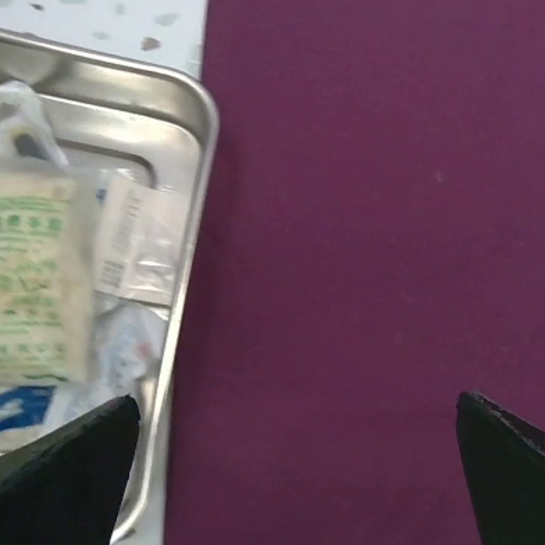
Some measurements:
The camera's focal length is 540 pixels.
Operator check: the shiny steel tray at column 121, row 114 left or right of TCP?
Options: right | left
left
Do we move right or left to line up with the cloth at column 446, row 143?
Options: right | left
right
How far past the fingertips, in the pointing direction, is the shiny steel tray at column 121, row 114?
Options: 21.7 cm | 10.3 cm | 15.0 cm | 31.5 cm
21.7 cm
